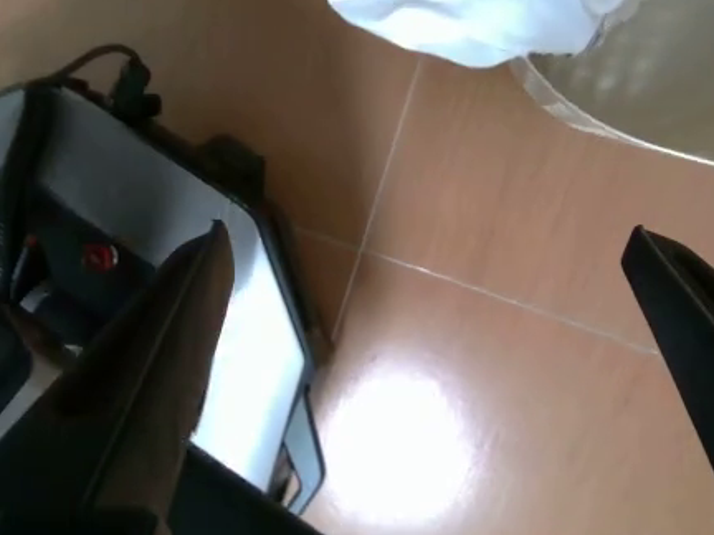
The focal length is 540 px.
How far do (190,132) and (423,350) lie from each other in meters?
0.445

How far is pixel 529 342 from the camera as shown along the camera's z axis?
0.718 meters

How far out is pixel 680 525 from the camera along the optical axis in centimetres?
71.9

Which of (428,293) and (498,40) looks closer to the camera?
(498,40)

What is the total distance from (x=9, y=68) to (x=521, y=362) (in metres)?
0.844

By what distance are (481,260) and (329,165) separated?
0.240 meters

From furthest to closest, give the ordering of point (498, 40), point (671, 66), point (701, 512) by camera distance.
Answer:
point (701, 512), point (671, 66), point (498, 40)

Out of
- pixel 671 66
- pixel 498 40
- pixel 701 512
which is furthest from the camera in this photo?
pixel 701 512

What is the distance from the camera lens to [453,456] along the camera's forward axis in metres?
0.771

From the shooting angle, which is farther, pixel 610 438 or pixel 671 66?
pixel 610 438

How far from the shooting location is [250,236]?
1.835ft

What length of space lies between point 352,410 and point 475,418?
177mm

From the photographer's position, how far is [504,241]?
2.299 ft

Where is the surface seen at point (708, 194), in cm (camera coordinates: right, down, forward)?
(43.3, -9.1, 63.8)

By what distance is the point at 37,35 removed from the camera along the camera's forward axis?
0.790 meters

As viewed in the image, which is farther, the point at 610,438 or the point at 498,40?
the point at 610,438

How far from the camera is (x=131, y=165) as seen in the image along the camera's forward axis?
548 millimetres

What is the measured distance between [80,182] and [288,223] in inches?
10.73

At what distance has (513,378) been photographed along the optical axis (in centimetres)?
73.2

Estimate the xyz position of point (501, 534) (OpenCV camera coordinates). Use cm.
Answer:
(21.3, 39.4, 77.7)

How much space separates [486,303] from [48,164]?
53.2cm

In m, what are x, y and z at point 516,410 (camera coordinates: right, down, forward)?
(0.223, 0.200, 0.739)

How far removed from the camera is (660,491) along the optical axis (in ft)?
2.349
